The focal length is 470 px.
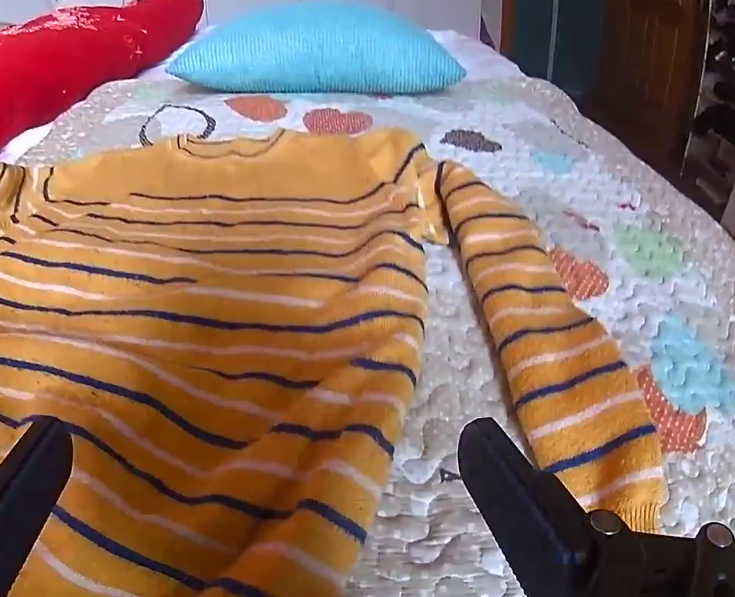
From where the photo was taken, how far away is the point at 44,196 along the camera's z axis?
40.2 cm

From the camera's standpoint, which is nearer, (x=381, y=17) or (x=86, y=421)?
(x=86, y=421)

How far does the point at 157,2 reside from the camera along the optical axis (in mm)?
964

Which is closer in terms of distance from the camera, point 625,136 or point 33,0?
point 33,0

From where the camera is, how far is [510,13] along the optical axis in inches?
96.27

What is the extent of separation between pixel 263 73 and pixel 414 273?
1.560ft

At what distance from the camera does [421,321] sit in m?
0.274

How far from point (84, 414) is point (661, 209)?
1.791 ft

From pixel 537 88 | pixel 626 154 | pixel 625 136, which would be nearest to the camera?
pixel 626 154

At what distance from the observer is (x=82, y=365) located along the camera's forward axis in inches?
8.78

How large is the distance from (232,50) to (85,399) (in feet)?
1.882

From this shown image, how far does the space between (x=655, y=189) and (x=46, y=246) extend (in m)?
0.626

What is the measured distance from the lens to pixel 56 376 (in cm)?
22.2

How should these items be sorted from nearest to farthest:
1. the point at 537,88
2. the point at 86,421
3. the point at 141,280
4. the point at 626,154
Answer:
the point at 86,421
the point at 141,280
the point at 626,154
the point at 537,88

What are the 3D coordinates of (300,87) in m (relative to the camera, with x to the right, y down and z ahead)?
(-0.091, -0.318, 0.655)

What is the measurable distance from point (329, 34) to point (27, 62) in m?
0.498

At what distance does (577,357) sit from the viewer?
0.241m

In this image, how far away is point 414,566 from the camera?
0.184m

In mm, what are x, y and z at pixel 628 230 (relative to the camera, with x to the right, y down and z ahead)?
(261, -62, 410)

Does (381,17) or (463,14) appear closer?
(381,17)

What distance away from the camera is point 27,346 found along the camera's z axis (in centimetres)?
22.5

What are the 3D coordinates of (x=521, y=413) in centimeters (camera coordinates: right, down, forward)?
(8.4, 6.0, 23.6)

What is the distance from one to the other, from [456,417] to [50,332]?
245mm
